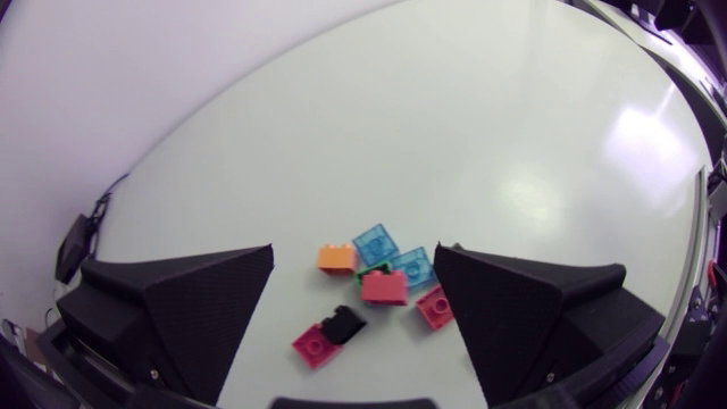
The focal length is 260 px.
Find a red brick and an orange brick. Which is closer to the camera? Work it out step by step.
Red brick: at (385, 288), depth ≈ 17.2 cm
Orange brick: at (337, 258), depth ≈ 21.8 cm
Depths: 17.2 < 21.8
Closer to the camera: red brick
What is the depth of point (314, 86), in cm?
43.4
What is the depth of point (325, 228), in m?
0.27
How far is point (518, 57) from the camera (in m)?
0.36
